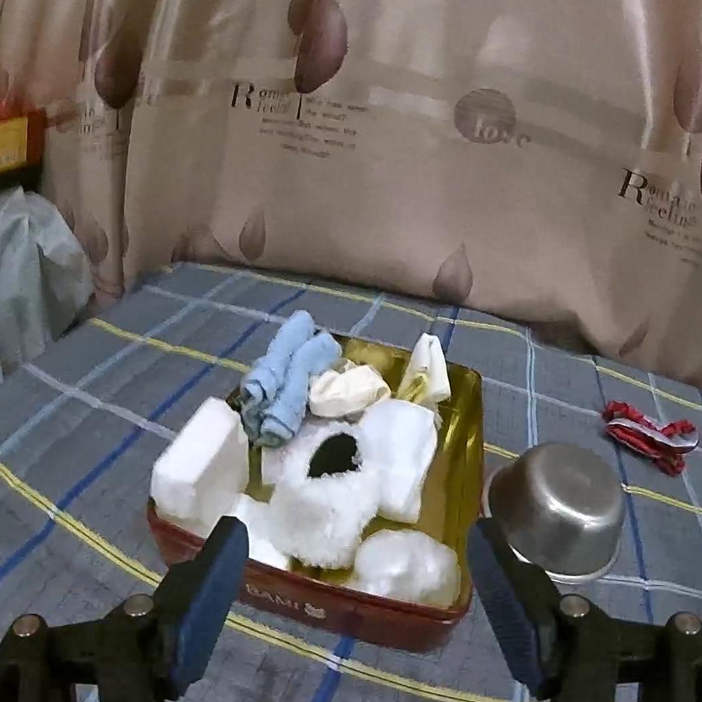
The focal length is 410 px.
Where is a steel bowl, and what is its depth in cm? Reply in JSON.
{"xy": [556, 503], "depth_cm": 25.3}
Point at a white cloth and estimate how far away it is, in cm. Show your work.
Pixel: (338, 393)
Opposite edges: (310, 408), (378, 374)
Span in pixels = sqrt((378 - 310)^2 + (408 - 374)^2) = 76 px
Real span: about 5.9 cm
Distance = focal length * real span / span in pixels = 410 * 5.9 / 76 = 31.8 cm
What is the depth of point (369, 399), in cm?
31.0
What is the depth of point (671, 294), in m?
0.42
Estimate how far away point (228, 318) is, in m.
0.46
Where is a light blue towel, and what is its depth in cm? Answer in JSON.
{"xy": [282, 418], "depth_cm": 28.7}
